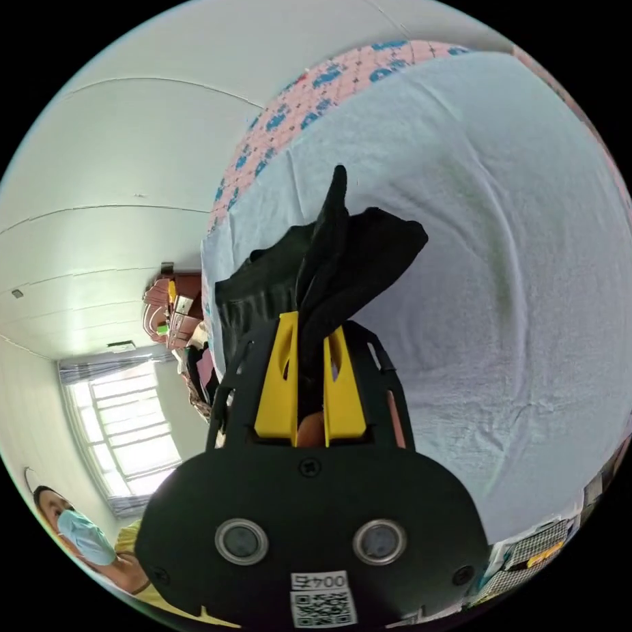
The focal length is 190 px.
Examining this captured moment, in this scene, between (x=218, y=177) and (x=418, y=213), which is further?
(x=218, y=177)

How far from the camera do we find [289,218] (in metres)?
0.406

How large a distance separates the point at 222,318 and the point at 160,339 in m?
2.930

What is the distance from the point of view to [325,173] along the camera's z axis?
325mm

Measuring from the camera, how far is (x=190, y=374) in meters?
1.622

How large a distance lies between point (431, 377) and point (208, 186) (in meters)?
1.162

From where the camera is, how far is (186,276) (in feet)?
4.474

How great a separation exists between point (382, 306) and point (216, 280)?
0.671m

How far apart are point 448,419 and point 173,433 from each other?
14.531 feet

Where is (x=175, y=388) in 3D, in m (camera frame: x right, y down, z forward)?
(-2.883, 1.453, 3.085)

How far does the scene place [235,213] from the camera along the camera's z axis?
1.917 ft

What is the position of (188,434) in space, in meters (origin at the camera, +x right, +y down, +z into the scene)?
(-2.564, 2.353, 2.835)

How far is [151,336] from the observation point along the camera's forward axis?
228.4 cm

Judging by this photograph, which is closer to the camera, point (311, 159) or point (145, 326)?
point (311, 159)

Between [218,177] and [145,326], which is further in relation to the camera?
[145,326]

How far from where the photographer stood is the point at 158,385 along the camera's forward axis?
286.9 cm

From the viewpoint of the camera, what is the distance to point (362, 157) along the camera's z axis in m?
0.266

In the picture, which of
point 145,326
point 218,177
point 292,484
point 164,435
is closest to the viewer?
point 292,484

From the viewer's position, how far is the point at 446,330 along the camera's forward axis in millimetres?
226

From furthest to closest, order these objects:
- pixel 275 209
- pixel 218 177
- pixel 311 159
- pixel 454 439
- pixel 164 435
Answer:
pixel 164 435 > pixel 218 177 > pixel 275 209 > pixel 311 159 > pixel 454 439

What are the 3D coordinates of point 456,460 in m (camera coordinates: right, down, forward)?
(0.238, 0.240, 0.208)

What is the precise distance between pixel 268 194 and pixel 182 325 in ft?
7.016

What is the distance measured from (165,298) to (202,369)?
802mm
